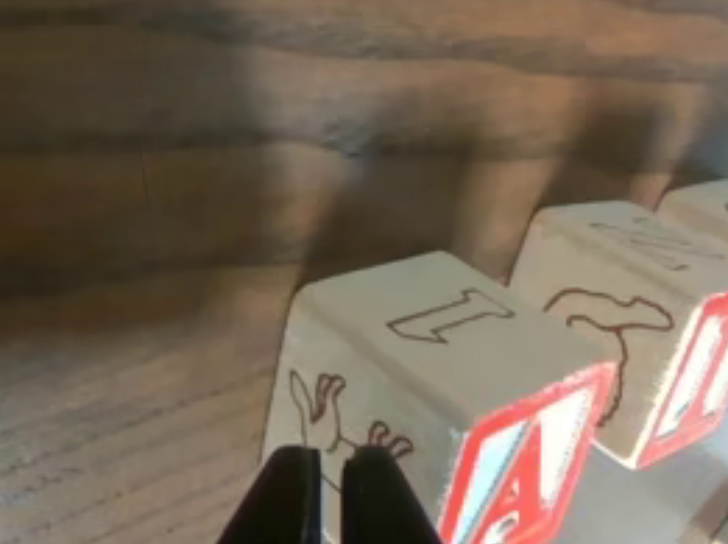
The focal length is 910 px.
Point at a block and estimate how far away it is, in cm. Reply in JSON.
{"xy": [433, 369], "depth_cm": 10.2}
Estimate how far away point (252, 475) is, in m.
0.12
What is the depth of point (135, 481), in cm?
10.9
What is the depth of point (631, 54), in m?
0.14
